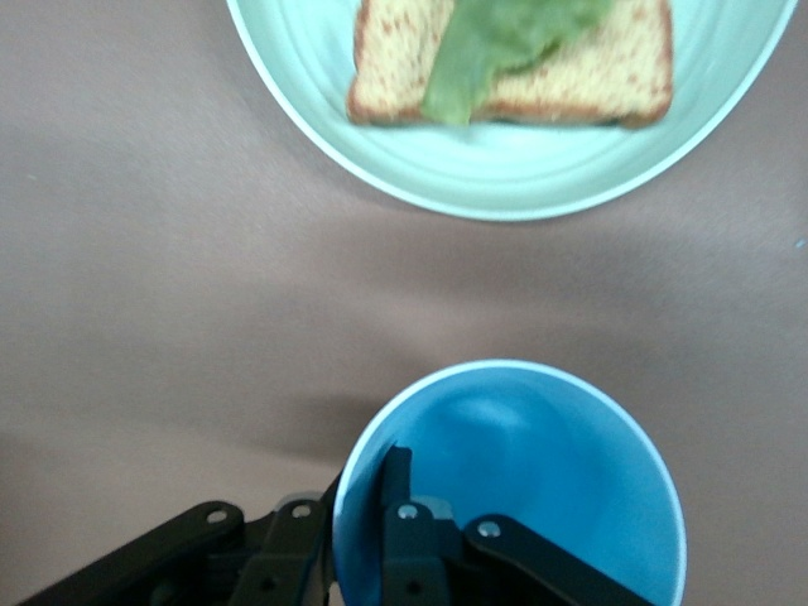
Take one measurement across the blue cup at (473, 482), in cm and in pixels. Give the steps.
Real size ≈ 8.6 cm
Edges: (340, 482), (672, 482)
Size in the image = 672 - 340 = 332 px
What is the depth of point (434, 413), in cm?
19.0
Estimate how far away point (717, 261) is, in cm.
20.8
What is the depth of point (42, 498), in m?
0.230
